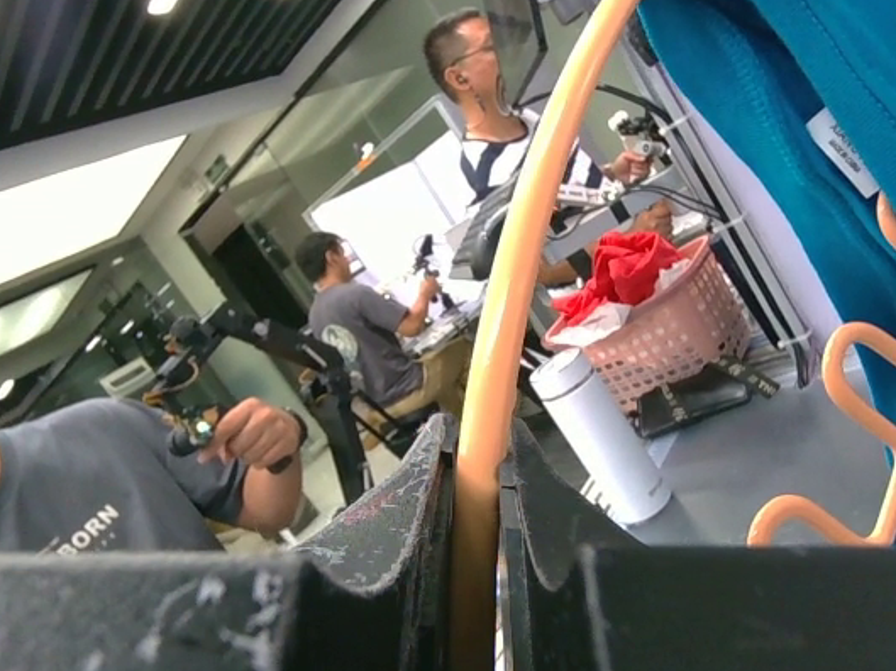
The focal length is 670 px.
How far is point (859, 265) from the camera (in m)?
0.18
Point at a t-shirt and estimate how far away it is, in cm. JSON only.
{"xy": [90, 480], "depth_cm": 85.4}
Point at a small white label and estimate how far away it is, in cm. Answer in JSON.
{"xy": [835, 149], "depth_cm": 16.7}
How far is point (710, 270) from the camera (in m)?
0.96
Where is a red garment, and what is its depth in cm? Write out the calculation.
Location: (629, 260)
Edges: (576, 325), (654, 235)
Apparent span = sqrt((654 - 576)^2 + (325 - 235)^2) = 119 px
True span ≈ 17.4 cm
Depth = focal length * true span / apparent span = 670 * 17.4 / 119 = 98.0 cm
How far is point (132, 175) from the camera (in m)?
4.53
